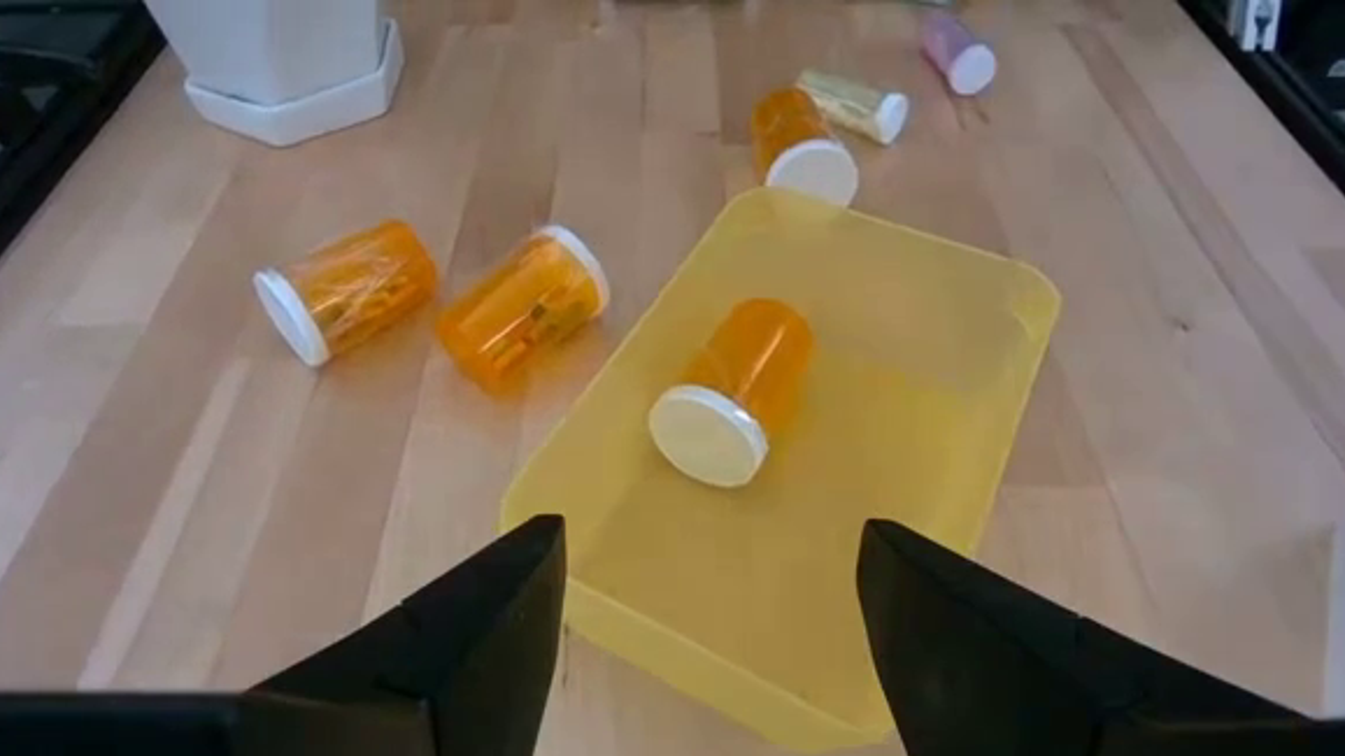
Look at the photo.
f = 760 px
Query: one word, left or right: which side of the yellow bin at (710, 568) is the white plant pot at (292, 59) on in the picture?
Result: left
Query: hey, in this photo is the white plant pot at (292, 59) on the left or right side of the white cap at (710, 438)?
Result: left
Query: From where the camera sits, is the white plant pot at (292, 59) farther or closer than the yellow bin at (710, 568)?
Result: farther
